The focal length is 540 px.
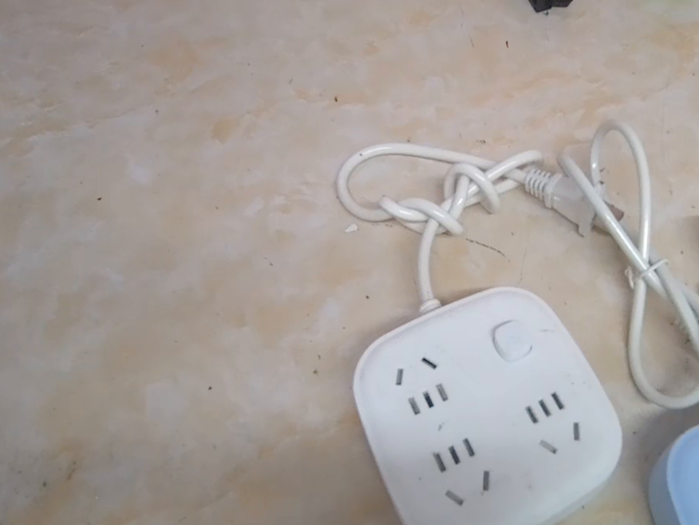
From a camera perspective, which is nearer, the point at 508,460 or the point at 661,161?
the point at 508,460

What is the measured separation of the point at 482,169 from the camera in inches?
12.44

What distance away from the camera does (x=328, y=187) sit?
1.105ft

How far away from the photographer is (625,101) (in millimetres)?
343

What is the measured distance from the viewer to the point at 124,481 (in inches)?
10.10

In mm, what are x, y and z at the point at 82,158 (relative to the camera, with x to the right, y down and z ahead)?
(-148, -53, 377)

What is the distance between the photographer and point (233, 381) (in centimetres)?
27.5

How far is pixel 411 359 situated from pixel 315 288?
83 mm

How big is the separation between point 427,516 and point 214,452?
0.107m

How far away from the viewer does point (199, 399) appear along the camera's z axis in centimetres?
27.3

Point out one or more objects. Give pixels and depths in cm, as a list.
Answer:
- table (45, 275): 33.0 cm
- white socket block (484, 431): 20.6 cm

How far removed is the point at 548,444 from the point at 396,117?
0.757 ft

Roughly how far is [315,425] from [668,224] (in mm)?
220

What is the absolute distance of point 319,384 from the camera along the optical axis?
0.266 metres

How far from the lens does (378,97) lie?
376 mm

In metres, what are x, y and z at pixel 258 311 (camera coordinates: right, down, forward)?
(-0.043, 0.025, 0.296)

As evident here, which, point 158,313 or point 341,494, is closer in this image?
point 341,494

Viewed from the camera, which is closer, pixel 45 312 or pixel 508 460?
pixel 508 460
